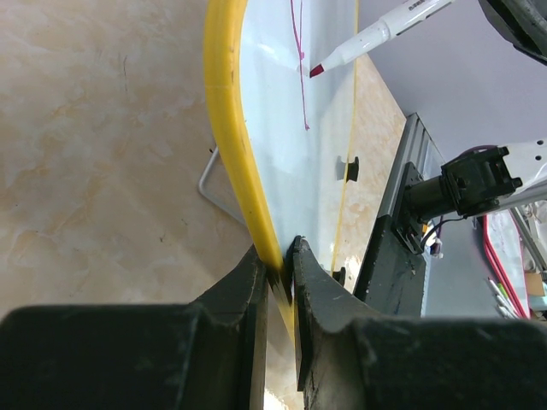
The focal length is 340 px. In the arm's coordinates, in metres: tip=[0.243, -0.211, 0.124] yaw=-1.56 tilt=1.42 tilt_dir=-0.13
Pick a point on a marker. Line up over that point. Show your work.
Marker: at (413, 12)
Spot straight below the gripper: (167, 293)
Error right in the image ≈ 0.000 m
Error up in the image ≈ 0.077 m
Image right, in the arm's axes = (cos(yaw), sin(yaw)) = (cos(-1.56), sin(-1.56)) = (0.011, -1.000)
Image up, in the arm's axes = (-sin(yaw), cos(yaw)) = (1.000, 0.011)
Move = error right × image right + error up × image up = 0.000 × (0.011, -1.000) + 0.077 × (1.000, 0.011) = (0.077, 0.001) m
Goal = tip + move = (0.243, -0.211) + (0.077, 0.001) = (0.320, -0.210) m
Distance to move = √(0.077² + 0.001²) = 0.077 m
Lined up before moving (within 0.02 m)? 0.077 ≥ 0.02, so no
